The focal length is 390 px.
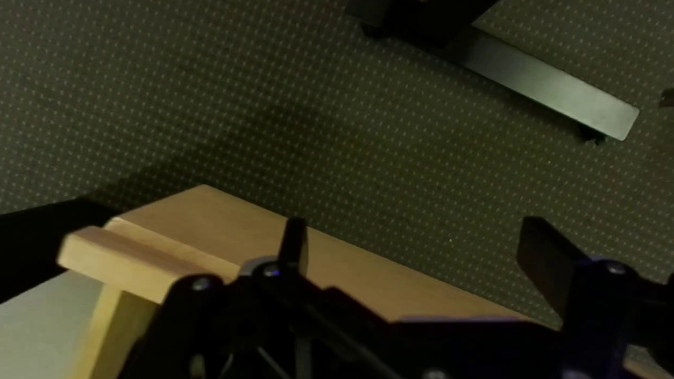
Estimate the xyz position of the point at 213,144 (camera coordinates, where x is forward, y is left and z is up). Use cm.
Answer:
(95.6, 29.7, 10.8)

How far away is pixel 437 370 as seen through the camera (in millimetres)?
71

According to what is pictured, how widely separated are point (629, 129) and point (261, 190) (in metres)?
0.858

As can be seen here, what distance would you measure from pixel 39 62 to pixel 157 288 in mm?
994

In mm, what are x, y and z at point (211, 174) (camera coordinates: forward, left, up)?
(967, 306, 35)

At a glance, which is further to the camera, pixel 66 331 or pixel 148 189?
pixel 148 189

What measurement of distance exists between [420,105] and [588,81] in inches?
15.57

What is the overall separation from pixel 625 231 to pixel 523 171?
0.304 m

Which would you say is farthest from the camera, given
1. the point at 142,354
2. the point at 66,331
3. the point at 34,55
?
the point at 34,55

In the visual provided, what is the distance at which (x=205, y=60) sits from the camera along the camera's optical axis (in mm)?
928

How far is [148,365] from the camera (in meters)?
0.081

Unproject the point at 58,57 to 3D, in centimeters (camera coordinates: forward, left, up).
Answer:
(92.2, 64.3, 30.6)

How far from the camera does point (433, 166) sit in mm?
962

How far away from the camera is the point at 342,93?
0.938m

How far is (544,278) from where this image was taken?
0.142 metres

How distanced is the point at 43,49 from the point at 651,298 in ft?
3.835

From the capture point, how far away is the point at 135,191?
0.971 metres

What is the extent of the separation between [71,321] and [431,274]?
2.540ft

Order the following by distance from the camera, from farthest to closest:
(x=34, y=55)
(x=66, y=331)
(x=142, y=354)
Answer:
1. (x=34, y=55)
2. (x=66, y=331)
3. (x=142, y=354)

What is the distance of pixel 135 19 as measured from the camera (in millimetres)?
915

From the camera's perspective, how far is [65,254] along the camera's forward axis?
20.1 centimetres

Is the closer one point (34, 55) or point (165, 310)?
point (165, 310)

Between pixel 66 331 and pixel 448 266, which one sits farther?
pixel 448 266
